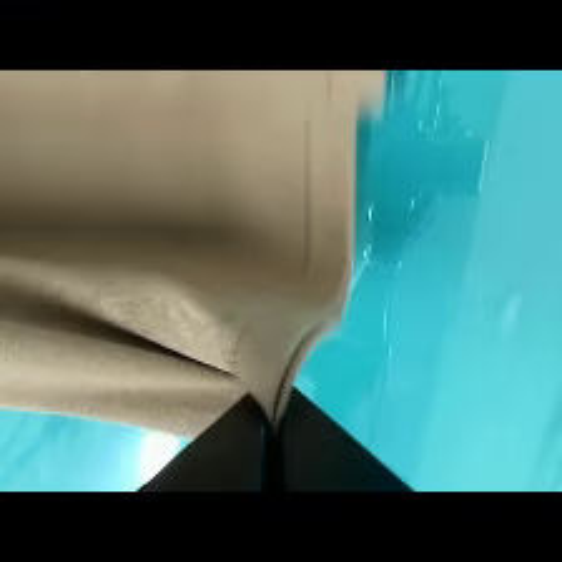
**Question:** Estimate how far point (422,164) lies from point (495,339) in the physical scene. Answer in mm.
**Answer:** approximately 100 mm

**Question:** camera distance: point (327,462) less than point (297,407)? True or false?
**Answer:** true

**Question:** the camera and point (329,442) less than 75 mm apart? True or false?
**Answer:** false

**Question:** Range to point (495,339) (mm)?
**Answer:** approximately 293 mm

